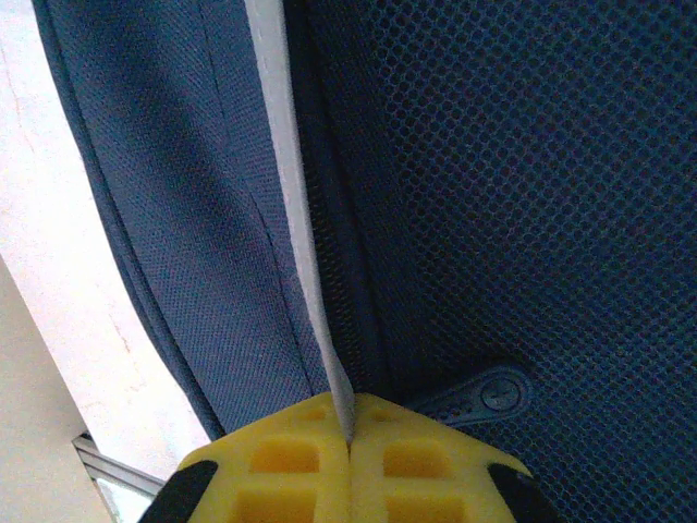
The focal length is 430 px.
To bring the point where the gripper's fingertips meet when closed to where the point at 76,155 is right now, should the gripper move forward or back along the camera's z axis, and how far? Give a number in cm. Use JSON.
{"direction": "forward", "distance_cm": 25.9}

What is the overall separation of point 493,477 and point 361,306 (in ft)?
0.155

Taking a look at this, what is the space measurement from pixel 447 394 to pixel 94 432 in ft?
2.136

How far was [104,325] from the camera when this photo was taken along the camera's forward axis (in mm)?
445

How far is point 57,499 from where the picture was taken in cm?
63.1

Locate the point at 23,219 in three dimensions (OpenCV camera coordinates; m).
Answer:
(-0.341, -0.043, 0.448)

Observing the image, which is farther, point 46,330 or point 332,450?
point 46,330

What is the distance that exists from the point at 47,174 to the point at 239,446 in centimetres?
42.5

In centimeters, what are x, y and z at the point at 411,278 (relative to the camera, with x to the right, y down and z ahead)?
(1.6, 0.4, 10.1)

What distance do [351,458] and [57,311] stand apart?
0.546 metres

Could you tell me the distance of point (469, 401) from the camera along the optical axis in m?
0.098

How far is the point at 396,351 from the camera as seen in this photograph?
10.4cm

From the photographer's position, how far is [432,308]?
0.103 meters

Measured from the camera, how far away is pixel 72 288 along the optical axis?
45.0cm

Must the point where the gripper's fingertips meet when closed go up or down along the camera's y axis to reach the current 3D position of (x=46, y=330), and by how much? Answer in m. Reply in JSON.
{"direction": "down", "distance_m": 0.055}

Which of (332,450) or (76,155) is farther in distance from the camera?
(76,155)

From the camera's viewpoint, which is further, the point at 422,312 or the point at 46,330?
the point at 46,330

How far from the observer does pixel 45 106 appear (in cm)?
34.9

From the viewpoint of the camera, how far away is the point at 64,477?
2.097 feet

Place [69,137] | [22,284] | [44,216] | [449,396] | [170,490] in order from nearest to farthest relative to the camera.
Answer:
1. [170,490]
2. [449,396]
3. [69,137]
4. [44,216]
5. [22,284]

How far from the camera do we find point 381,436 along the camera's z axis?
0.072 meters

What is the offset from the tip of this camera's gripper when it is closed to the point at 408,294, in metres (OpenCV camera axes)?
(0.014, -0.026, 0.008)

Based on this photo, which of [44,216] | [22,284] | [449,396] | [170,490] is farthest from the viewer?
[22,284]

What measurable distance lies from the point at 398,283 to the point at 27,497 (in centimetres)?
75.6

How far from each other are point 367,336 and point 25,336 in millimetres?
673

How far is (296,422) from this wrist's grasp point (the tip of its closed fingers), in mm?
21

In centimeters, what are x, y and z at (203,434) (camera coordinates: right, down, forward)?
(-14.3, 17.5, 42.7)
